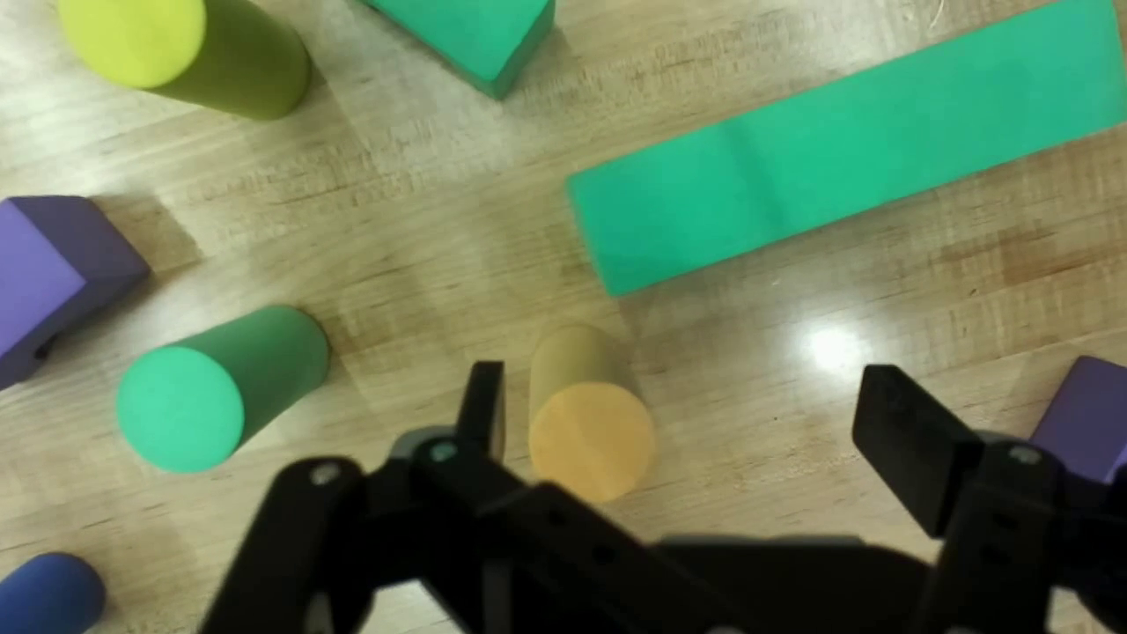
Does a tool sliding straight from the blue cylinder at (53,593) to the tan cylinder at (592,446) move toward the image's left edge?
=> No
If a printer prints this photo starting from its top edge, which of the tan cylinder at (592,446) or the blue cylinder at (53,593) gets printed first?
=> The tan cylinder
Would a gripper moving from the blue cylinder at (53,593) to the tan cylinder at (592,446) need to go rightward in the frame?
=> Yes
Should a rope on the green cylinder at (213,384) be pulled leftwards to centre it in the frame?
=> No
